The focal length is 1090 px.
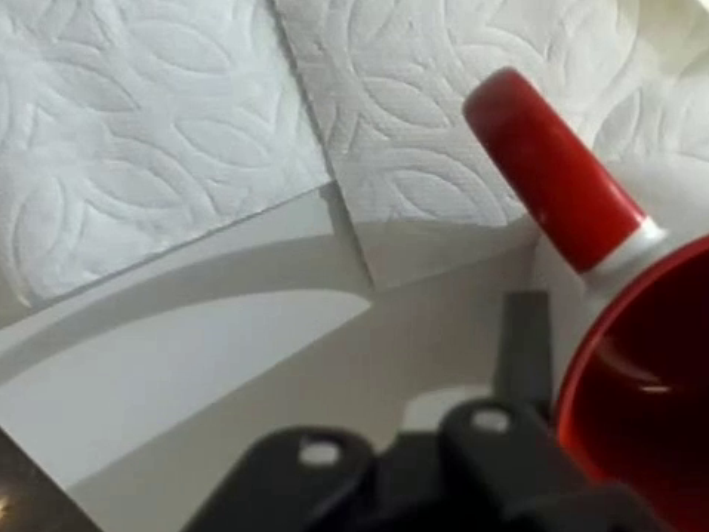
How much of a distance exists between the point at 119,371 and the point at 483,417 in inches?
8.09

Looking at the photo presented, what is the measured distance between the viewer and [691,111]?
0.923 ft

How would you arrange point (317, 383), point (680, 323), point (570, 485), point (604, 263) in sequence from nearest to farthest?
point (570, 485) → point (604, 263) → point (680, 323) → point (317, 383)

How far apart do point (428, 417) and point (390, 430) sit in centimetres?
1.2

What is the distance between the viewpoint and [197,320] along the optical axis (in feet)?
1.01

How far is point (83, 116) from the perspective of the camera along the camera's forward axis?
29.2 cm

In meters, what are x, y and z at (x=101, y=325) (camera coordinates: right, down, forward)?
(-0.067, 0.016, 0.310)

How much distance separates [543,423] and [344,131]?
0.570 feet

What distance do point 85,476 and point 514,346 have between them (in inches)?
8.18

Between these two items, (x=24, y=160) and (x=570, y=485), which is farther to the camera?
(x=24, y=160)

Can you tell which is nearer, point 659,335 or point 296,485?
point 296,485

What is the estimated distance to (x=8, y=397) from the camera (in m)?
0.32

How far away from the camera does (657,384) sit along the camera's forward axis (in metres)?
0.28

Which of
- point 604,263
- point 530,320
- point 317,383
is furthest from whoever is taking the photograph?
point 317,383

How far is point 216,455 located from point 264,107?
10.0 centimetres

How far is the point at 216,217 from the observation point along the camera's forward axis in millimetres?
297

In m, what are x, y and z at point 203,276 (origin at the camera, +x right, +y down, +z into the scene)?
(-0.039, 0.003, 0.305)

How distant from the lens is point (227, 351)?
1.018 ft

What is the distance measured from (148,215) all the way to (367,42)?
0.07 metres

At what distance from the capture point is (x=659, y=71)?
279mm

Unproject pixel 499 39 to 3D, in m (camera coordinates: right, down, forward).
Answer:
(0.038, -0.059, 0.279)

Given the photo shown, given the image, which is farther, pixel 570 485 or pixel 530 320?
pixel 530 320

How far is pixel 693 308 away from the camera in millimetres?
272
